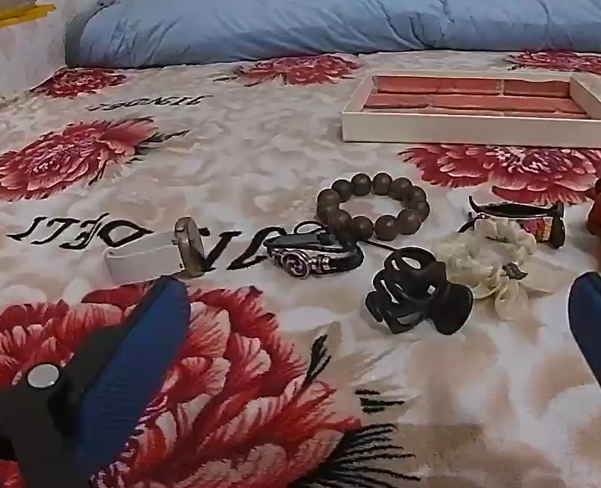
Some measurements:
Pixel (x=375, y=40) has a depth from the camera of 96.6 cm.
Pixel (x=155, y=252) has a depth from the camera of 31.3 cm.
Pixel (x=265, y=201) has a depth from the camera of 41.7 cm.
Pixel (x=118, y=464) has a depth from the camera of 18.5 cm.
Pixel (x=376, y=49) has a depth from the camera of 98.1 cm.
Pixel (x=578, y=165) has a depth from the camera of 41.8 cm.
